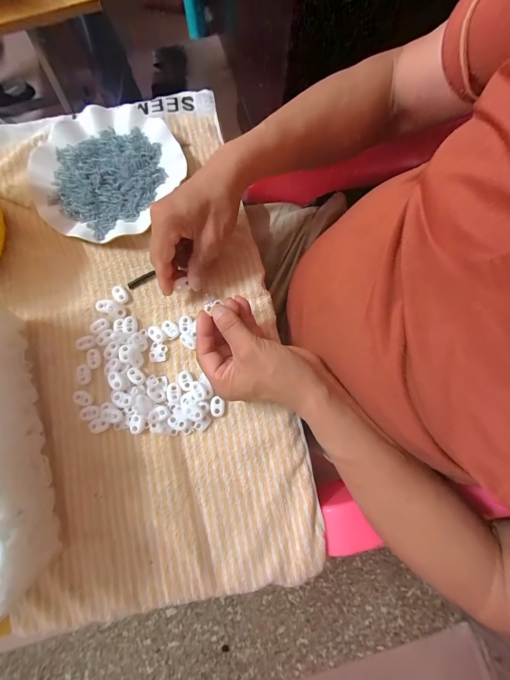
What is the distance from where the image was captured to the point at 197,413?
0.303 metres

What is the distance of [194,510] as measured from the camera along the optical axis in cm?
29.9

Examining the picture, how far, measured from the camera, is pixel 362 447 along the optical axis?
0.264m

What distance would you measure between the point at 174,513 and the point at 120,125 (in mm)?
473

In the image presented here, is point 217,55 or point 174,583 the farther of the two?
point 217,55

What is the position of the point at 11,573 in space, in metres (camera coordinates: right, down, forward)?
(-0.183, 0.176, 0.210)

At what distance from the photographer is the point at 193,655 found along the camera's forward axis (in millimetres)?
688

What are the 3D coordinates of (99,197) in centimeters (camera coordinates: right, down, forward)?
(-19.0, -17.2, 35.9)

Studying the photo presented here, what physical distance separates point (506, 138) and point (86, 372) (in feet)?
1.341

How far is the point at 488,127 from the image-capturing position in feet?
0.703

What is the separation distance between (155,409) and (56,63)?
1.273 metres

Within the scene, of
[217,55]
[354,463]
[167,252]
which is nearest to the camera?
[354,463]

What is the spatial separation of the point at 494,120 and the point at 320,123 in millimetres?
159

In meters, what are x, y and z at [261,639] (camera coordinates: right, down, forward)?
(0.014, 0.721, 0.681)

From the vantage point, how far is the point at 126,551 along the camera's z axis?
29.3 cm

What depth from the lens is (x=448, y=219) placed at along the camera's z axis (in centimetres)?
23.0

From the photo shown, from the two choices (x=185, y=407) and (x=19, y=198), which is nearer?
(x=185, y=407)

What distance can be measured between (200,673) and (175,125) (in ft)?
3.697

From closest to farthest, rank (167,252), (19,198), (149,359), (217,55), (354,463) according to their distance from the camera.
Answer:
1. (354,463)
2. (167,252)
3. (149,359)
4. (19,198)
5. (217,55)

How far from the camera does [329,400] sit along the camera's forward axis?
0.258m

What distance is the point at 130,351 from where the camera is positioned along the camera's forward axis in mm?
321

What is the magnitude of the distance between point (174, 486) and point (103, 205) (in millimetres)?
338
